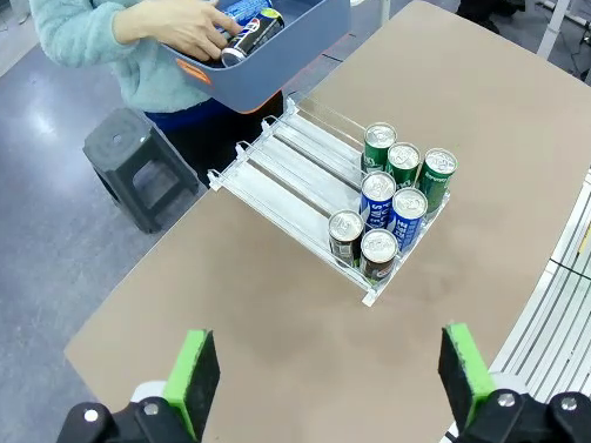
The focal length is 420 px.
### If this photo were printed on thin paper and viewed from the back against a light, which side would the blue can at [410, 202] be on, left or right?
left

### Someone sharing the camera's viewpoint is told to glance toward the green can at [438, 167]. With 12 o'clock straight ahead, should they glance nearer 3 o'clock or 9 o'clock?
3 o'clock

